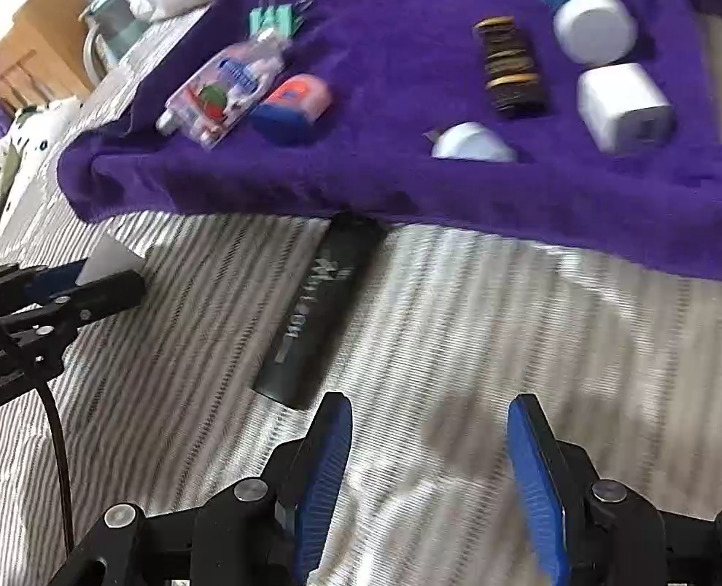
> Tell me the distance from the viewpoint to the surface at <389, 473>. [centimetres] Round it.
Its depth is about 14 cm.
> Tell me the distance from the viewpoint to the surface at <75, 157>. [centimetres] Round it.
Its depth is about 24 cm.
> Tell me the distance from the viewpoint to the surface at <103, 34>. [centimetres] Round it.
Its depth is about 47 cm.
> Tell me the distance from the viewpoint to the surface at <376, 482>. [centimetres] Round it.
Its depth is about 14 cm.
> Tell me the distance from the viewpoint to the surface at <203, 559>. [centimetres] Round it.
Its depth is about 6 cm.
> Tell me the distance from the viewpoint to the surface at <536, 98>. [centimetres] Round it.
Its depth is about 17 cm.
